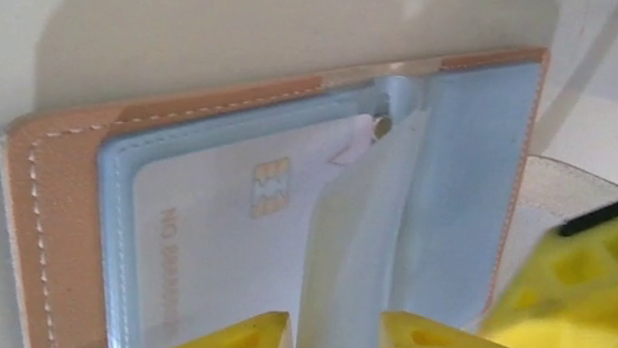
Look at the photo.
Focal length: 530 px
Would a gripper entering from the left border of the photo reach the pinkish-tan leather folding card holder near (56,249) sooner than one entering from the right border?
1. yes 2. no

1.

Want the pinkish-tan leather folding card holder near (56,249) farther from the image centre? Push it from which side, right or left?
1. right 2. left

1.

